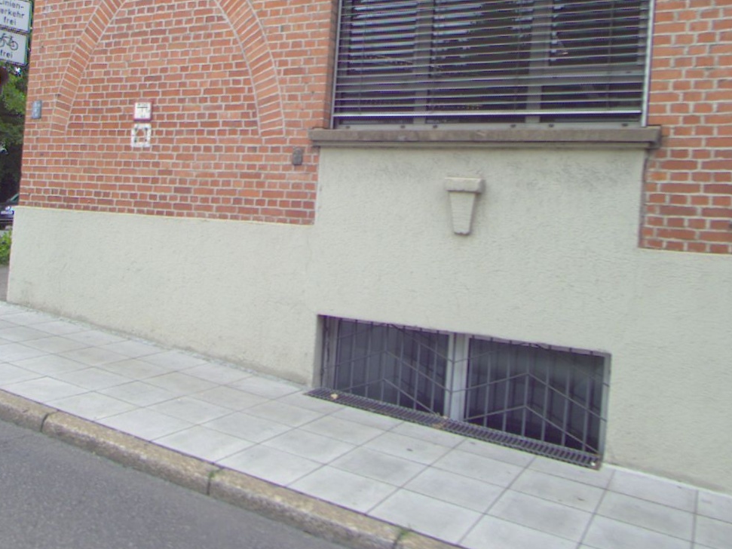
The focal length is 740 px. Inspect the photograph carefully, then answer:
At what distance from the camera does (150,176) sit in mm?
7358

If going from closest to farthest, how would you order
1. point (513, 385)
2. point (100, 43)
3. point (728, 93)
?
point (728, 93) → point (513, 385) → point (100, 43)

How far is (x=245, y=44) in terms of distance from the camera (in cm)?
688

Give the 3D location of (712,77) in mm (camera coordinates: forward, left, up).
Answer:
(5339, -2349, 1309)

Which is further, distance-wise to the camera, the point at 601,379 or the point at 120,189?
the point at 120,189

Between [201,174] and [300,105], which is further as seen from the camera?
[201,174]

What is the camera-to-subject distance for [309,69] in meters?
6.58

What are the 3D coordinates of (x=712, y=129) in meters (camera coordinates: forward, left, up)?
(5.34, -2.33, 0.96)

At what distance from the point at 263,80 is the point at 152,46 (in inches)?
56.4

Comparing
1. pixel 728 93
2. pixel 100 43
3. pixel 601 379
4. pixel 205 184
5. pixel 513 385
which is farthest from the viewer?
pixel 100 43

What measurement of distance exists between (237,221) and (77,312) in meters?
2.25

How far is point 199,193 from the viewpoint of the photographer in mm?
7092

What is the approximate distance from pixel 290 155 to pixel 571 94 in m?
2.42

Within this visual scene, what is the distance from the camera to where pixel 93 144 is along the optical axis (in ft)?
25.2

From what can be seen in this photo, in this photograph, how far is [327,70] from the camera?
6.53 metres

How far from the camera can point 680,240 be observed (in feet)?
17.8

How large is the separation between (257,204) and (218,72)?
1331 mm

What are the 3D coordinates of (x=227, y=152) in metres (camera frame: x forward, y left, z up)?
(6.96, 1.33, 1.12)

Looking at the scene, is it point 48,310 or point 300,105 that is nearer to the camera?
point 300,105

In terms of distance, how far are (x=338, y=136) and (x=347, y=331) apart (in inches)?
72.2

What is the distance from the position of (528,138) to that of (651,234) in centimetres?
108

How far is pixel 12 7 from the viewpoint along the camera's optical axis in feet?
22.8

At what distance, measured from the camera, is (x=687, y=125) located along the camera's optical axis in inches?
212
